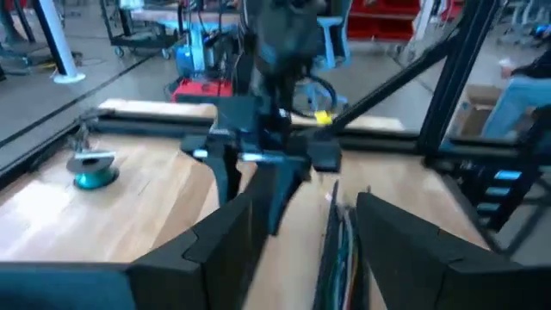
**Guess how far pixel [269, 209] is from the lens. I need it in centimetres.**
~29.5 centimetres

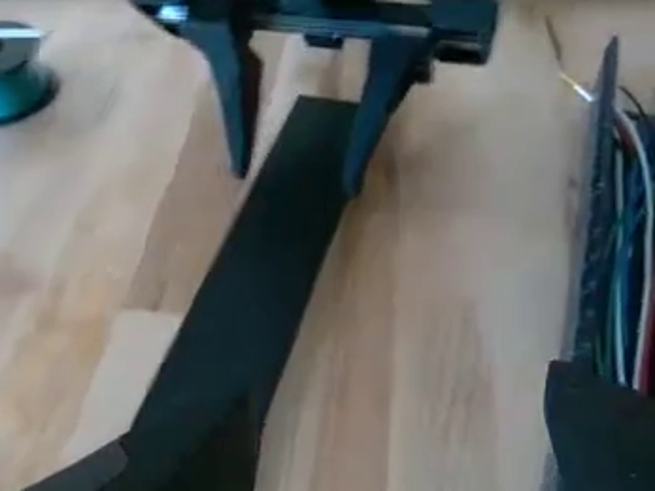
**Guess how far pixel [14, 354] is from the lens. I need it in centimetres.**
~28.3 centimetres

